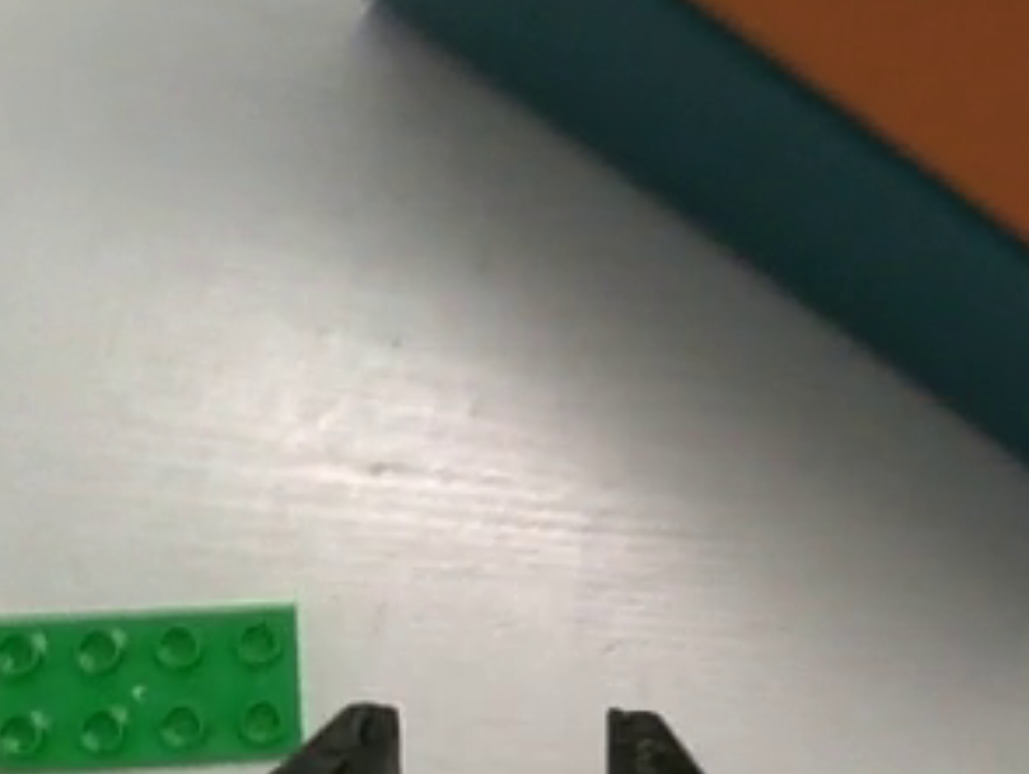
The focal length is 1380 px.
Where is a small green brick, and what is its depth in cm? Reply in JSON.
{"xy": [110, 691], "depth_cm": 29.1}
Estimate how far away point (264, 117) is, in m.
0.305
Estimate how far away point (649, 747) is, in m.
0.130
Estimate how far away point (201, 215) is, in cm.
30.1
